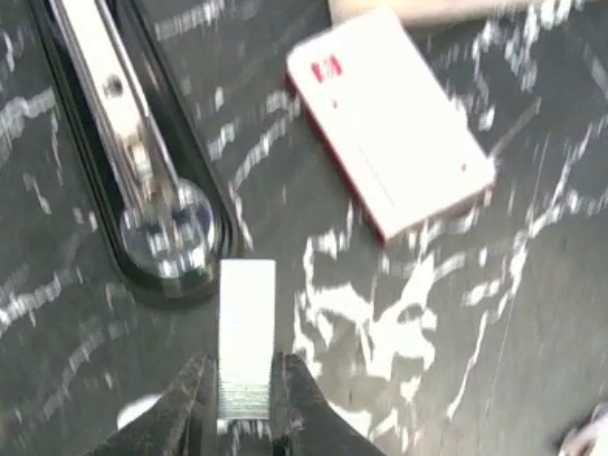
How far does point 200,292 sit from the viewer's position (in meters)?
0.209

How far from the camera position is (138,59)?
0.238 metres

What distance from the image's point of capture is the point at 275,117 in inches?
9.01

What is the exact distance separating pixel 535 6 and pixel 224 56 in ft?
0.356

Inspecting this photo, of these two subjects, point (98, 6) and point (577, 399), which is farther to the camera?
point (98, 6)

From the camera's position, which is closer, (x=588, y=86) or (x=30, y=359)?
(x=30, y=359)

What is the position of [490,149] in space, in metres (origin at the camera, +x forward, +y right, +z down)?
(0.222, 0.060, -0.025)

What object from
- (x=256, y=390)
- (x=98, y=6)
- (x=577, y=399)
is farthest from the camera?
(x=98, y=6)

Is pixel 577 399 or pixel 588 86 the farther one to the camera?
pixel 588 86

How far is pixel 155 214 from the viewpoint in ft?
0.716

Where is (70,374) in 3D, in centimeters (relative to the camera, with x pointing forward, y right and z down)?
(20.1, -7.2, 4.5)

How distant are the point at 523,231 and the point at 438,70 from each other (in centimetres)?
6.2

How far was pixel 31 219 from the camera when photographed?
219 millimetres

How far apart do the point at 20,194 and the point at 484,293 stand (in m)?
0.153

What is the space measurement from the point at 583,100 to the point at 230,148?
0.117 meters

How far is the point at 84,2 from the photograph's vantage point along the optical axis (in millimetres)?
218

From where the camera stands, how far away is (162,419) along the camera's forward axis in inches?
3.95

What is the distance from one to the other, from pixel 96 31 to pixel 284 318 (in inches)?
4.22

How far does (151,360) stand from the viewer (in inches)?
7.93

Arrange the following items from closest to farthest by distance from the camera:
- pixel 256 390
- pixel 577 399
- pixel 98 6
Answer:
pixel 256 390, pixel 577 399, pixel 98 6

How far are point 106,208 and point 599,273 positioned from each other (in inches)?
6.16

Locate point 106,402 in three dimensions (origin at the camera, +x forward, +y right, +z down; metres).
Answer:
(0.197, -0.060, 0.053)

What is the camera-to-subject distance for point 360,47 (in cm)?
22.4
